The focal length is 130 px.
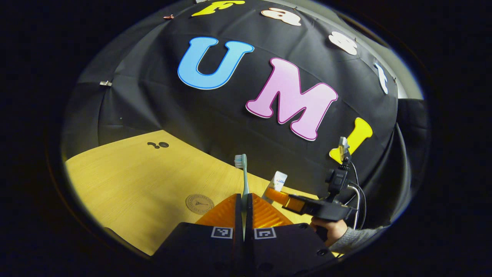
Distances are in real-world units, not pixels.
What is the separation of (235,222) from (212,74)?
0.55 m

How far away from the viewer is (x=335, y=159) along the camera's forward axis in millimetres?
522

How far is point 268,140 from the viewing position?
0.55 meters

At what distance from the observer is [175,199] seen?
292mm

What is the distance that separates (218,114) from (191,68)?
284 mm

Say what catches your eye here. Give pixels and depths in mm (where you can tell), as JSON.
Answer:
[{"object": "white toothpaste tube", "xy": [278, 181]}, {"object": "pale green toothbrush", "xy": [246, 187]}, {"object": "wooden desktop", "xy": [134, 184]}, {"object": "round brown coaster", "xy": [199, 203], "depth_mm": 329}]

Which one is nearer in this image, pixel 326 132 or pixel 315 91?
pixel 315 91

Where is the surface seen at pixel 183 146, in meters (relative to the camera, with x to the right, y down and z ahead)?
(-0.350, 0.036, 0.628)

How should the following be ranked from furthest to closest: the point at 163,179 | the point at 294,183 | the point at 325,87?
the point at 294,183 > the point at 325,87 > the point at 163,179

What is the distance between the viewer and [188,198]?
328mm

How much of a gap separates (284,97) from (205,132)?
420mm

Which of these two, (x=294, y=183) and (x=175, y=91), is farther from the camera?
(x=294, y=183)

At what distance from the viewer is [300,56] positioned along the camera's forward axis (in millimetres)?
372

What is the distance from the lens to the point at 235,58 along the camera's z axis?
15.75 inches

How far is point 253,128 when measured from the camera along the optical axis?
53.5cm

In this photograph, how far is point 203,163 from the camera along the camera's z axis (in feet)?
1.88

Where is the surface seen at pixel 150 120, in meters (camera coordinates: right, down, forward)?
(-0.590, -0.145, 0.590)

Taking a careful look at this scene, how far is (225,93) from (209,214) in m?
0.50
